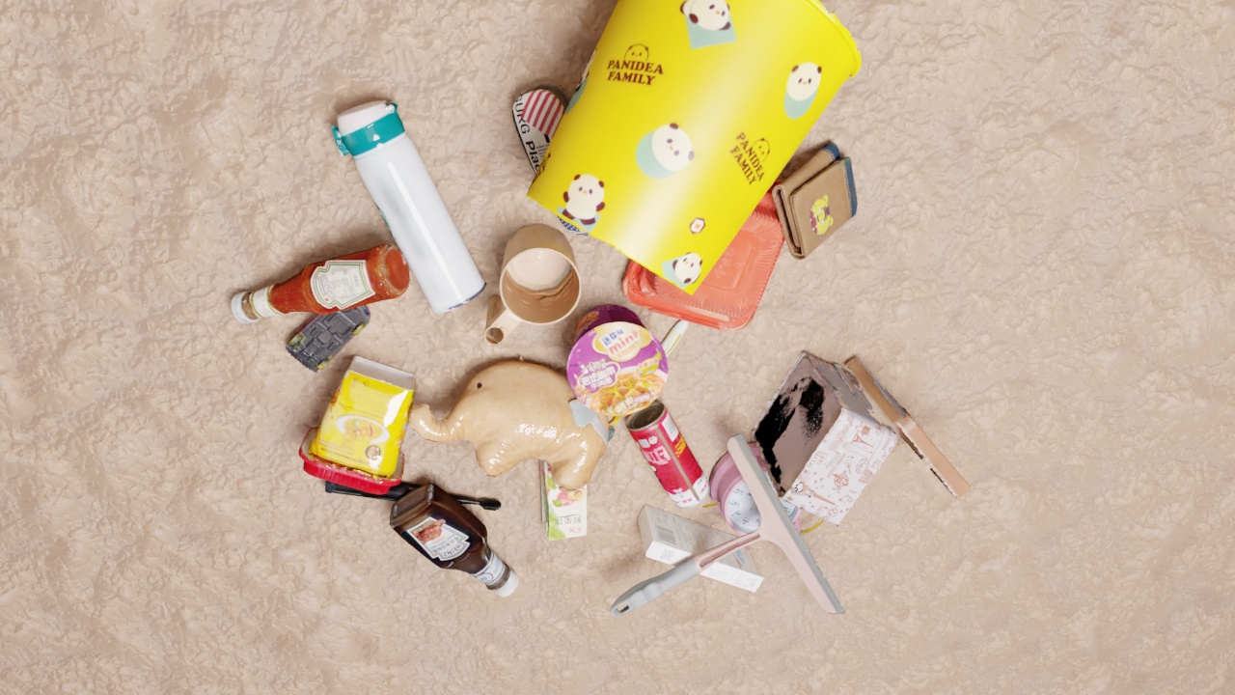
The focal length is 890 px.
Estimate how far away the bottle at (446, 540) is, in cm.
110.1
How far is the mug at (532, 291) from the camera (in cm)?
95.5
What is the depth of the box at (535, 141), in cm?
91.9
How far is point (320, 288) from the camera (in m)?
0.91
